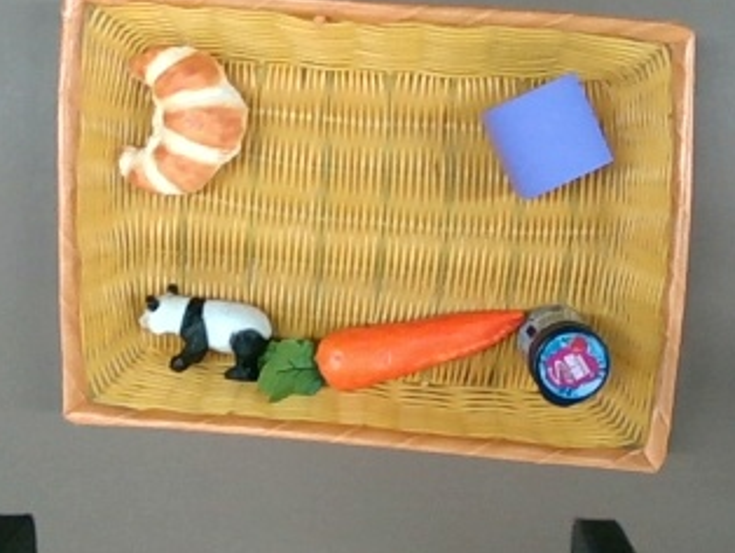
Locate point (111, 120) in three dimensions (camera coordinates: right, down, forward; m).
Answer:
(-0.173, -0.105, 0.606)

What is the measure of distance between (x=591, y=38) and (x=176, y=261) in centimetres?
31.7

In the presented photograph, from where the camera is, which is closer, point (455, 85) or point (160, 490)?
point (455, 85)

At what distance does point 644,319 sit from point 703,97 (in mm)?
159

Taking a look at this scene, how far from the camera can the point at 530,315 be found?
0.622 m

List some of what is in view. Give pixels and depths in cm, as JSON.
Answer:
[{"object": "tray", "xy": [378, 432], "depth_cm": 59.7}]

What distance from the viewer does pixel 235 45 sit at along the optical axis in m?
0.600

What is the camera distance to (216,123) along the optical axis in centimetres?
57.8

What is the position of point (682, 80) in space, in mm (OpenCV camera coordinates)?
(193, -120, 551)

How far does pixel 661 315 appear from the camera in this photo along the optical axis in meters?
0.578

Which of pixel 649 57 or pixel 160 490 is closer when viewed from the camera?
pixel 649 57

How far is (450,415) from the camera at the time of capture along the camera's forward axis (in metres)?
0.616

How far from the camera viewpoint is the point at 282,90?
620mm

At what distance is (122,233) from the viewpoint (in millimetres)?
630

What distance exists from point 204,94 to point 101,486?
0.302 meters

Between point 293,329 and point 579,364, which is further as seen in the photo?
point 293,329

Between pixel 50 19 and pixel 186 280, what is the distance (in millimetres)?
205

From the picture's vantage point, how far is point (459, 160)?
2.040 ft
